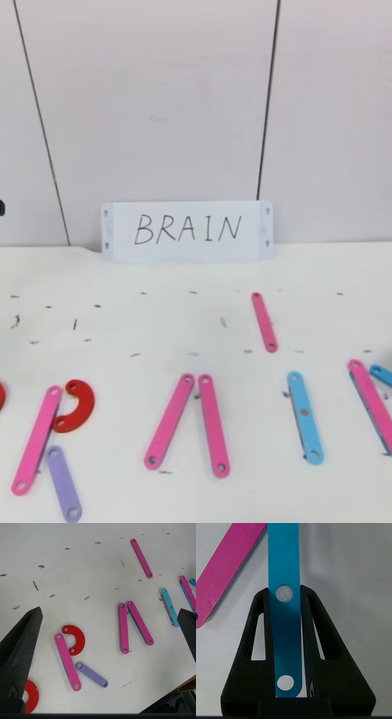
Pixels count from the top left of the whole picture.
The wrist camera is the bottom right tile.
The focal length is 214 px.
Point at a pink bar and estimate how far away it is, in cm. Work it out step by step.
Pixel: (226, 559)
Edges: (219, 543), (245, 559)
Apparent span = √((245 - 219)² + (559 - 543)²) = 31 px
Physical span ≈ 2.0 cm
Distance from the camera = focal length · physical span / apparent span = 214 · 2.0 / 31 = 13.8 cm
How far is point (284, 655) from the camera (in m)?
0.129
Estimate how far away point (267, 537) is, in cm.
15.3
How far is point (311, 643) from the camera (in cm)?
9.6
